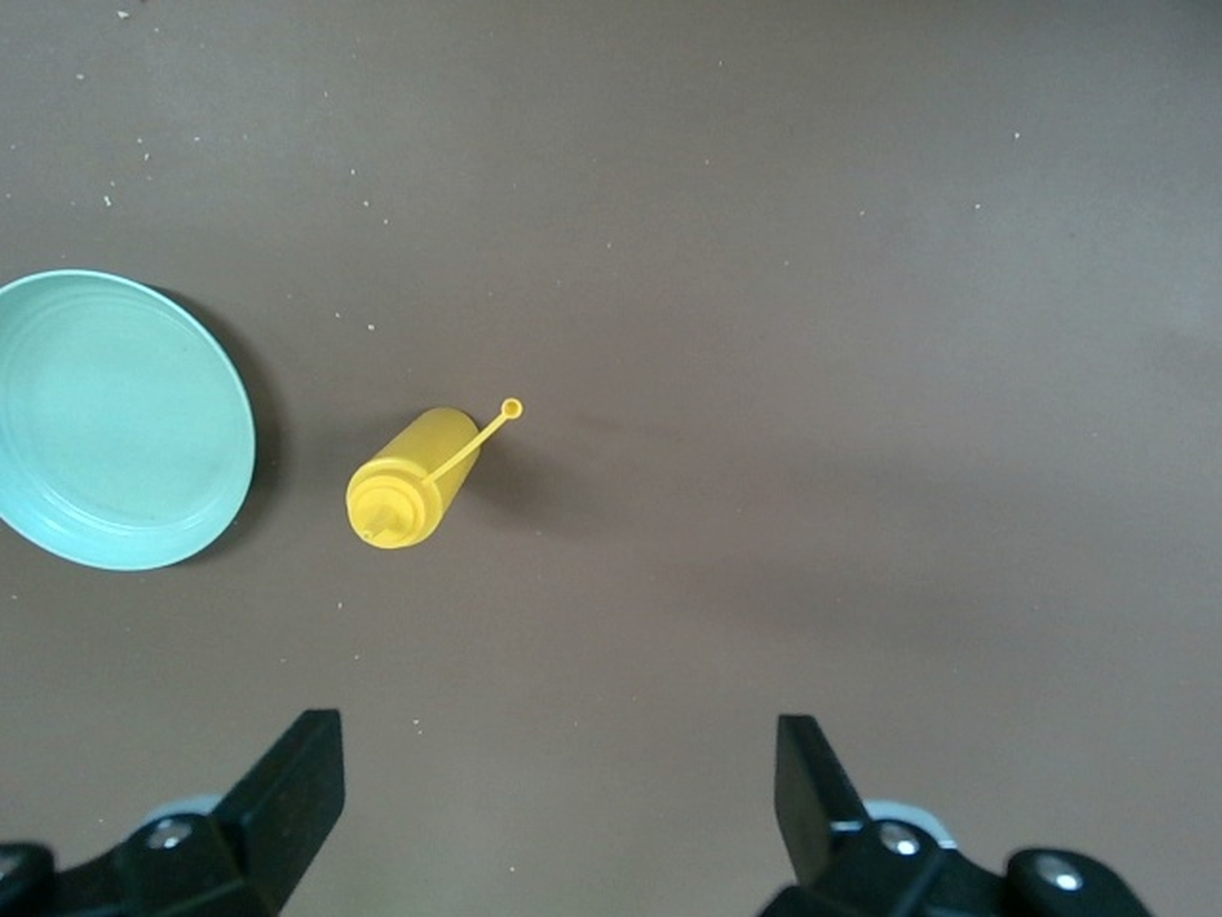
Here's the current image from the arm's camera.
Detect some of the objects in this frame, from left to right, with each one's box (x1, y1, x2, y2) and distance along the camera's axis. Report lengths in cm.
- turquoise plate: [0, 269, 256, 569]; 49.9 cm
- yellow squeeze bottle: [346, 399, 523, 548]; 35.6 cm

